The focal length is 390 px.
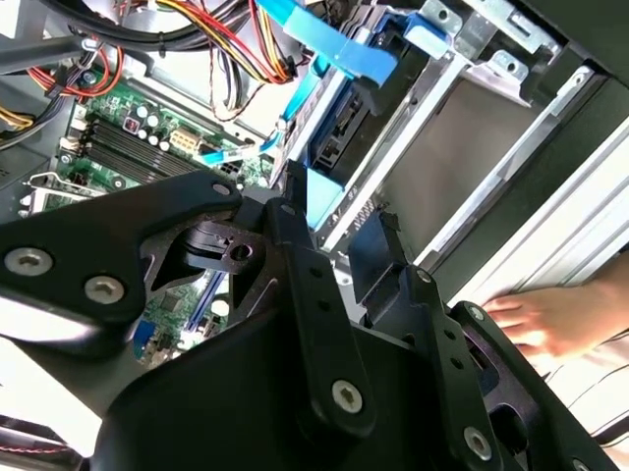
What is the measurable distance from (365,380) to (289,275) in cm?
2.8

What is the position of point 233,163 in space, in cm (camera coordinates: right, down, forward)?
(-6.5, -5.8, 32.0)

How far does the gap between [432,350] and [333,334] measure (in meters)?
0.026

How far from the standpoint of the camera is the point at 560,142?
157mm

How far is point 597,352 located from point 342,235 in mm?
472

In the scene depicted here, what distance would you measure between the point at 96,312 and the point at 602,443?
62.9cm

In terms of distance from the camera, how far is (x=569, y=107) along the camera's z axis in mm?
154

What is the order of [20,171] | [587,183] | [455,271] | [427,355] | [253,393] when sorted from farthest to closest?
[587,183], [20,171], [455,271], [427,355], [253,393]

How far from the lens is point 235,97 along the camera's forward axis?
0.948 ft

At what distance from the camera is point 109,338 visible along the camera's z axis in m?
0.062

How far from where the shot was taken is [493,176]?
6.73 inches

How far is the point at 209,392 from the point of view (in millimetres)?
60

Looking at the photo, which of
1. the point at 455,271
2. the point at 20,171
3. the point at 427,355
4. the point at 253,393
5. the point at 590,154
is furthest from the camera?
the point at 20,171

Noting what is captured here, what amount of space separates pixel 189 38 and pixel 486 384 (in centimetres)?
24.4

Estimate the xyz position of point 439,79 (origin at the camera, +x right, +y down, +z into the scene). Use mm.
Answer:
(53, -65, 162)

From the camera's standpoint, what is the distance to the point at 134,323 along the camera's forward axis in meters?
0.064

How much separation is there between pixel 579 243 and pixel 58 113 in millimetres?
484

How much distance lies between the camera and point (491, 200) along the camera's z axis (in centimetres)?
17.2

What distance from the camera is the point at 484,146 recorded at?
0.658ft

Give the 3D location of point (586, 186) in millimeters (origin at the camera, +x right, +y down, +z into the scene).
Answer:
(255, -44, 359)

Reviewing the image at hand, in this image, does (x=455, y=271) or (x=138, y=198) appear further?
(x=455, y=271)

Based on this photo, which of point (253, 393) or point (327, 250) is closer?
point (253, 393)

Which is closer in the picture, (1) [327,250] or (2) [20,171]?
(1) [327,250]
